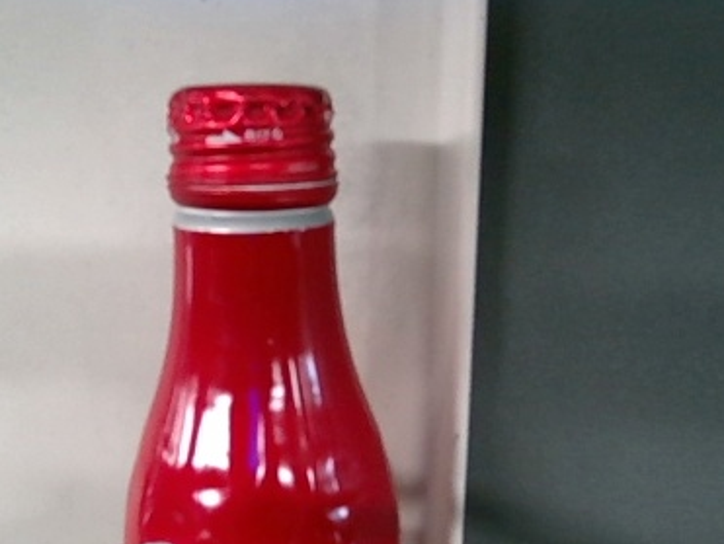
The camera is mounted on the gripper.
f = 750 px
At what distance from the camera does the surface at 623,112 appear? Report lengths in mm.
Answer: 174 mm.
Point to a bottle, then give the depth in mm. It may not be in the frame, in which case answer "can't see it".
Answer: 260,482, 109 mm
